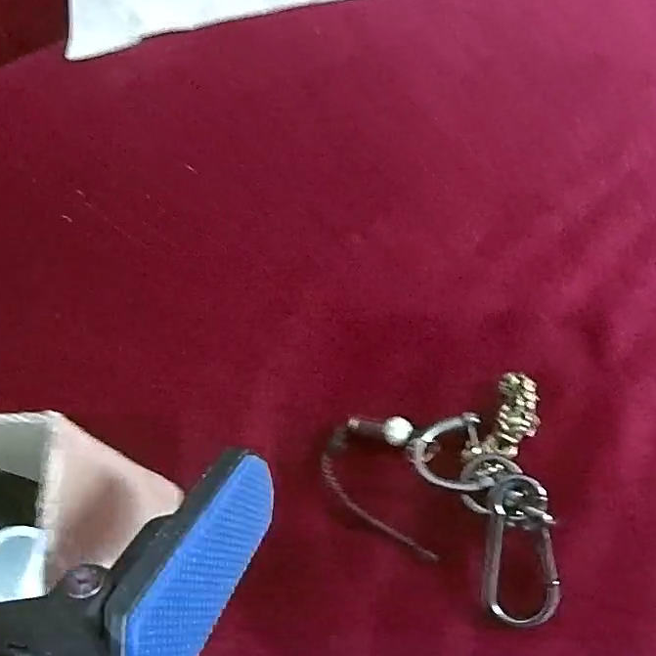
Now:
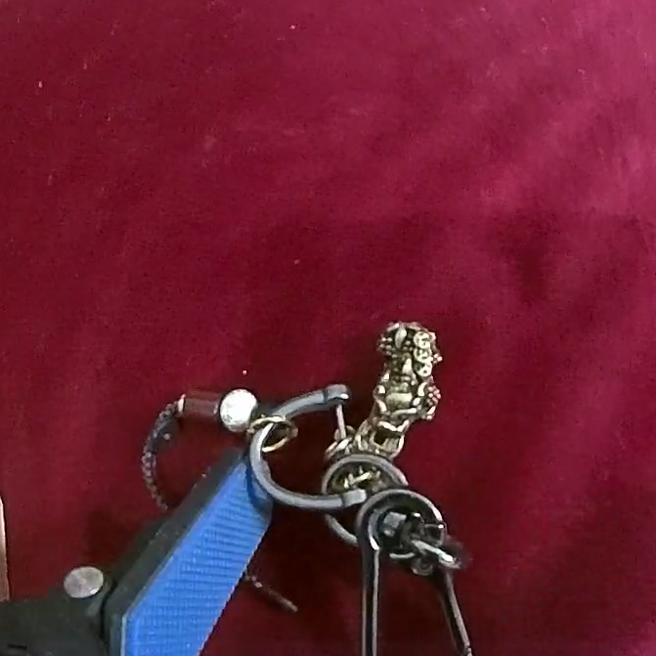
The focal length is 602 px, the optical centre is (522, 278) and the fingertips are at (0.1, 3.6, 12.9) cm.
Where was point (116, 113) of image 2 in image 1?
[263, 207]
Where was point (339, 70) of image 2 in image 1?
[450, 193]
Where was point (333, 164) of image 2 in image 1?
[451, 262]
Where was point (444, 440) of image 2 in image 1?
[540, 450]
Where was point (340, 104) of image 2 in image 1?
[453, 218]
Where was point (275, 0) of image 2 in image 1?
[393, 129]
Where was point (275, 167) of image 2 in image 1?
[405, 261]
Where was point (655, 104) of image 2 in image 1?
out of view
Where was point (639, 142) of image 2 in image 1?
out of view
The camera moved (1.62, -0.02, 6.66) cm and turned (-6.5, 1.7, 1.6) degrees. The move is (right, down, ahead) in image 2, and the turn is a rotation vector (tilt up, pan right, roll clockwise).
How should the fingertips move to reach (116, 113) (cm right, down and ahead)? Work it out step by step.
In image 1: (263, 207)
Lens distortion: too large to triangulate
Depth ~ 14.8 cm
Right of the camera ~ -12.4 cm
Down from the camera ~ -5.0 cm
From the fingertips = (right, down, depth) - fingertips = (-12.4, -5.0, 14.8) - (0.1, 3.6, 12.9) = (-12.5, -8.6, 1.9) cm
Is that point where the fingertips would close? no
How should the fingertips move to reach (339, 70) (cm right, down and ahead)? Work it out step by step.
In image 1: (450, 193)
Lens distortion: too large to triangulate
Depth ~ 15.2 cm
Right of the camera ~ -5.0 cm
Down from the camera ~ -5.7 cm
From the fingertips = (right, down, depth) - fingertips = (-5.0, -5.7, 15.2) - (0.1, 3.6, 12.9) = (-5.1, -9.3, 2.3) cm
Is that point where the fingertips would close? no
